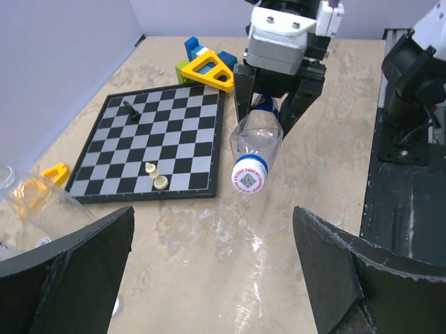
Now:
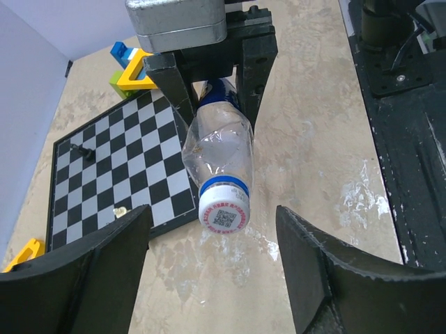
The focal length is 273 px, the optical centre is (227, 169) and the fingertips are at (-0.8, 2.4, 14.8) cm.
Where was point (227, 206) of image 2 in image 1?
[253, 172]
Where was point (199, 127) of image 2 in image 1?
[248, 122]
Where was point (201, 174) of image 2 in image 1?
[241, 150]
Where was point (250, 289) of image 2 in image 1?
[226, 266]
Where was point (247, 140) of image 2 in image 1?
[276, 144]
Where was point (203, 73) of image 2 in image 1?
[264, 88]
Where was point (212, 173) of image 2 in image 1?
[247, 152]
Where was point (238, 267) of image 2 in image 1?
[223, 246]
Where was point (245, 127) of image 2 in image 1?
[279, 135]
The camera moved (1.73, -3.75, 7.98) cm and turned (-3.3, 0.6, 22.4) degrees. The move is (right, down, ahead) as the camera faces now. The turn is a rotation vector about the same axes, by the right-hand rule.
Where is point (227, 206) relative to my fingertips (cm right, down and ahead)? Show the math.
Same point in image 1: (253, 172)
Lens distortion: small
Corrected for the turn = (253, 172) rotated by (3.3, -0.6, -22.4) degrees = (246, 147)
Disparity in y = 147 − 206 = -59 px
Pixels from centre = 147 − 169 = -22 px
Depth = (focal length × move down − pixels from centre × move ahead) ÷ disparity = (273 × (-3.75) − (-22) × 7.98) ÷ (-59) = (-1023.75 − (-175.56)) ÷ (-59) = -848.19 ÷ (-59) = 14.4 cm
Right of the camera = (x − centre x) × depth ÷ focal length = (227 − 227) × 14.4 ÷ 273 = 0.0 cm
Down from the camera = (y − centre y) × depth ÷ focal length = (206 − 169) × 14.4 ÷ 273 = 2.0 cm
From the fingertips = (right, down, depth) − fingertips = (0.0, 2.0, 14.4) − (-0.8, 2.4, 14.8) = (0.8, -0.4, -0.4) cm
If I closed now, would that point be between the fingertips? yes
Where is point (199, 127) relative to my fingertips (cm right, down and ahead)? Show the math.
Same point in image 1: (248, 122)
Lens distortion: small
Corrected for the turn = (248, 122) rotated by (3.3, -0.6, -22.4) degrees = (223, 102)
Disparity in y = 102 − 127 = -25 px
Pixels from centre = 102 − 169 = -67 px
Depth = (focal length × move down − pixels from centre × move ahead) ÷ disparity = (273 × (-3.75) − (-67) × 7.98) ÷ (-25) = (-1023.75 − (-534.66)) ÷ (-25) = -489.09 ÷ (-25) = 19.6 cm
Right of the camera = (x − centre x) × depth ÷ focal length = (199 − 227) × 19.6 ÷ 273 = -2.0 cm
Down from the camera = (y − centre y) × depth ÷ focal length = (127 − 169) × 19.6 ÷ 273 = -3.0 cm
From the fingertips = (right, down, depth) − fingertips = (-2.0, -3.0, 19.6) − (-0.8, 2.4, 14.8) = (-1.2, -5.4, 4.8) cm
If I closed now, would that point be between the fingertips? no
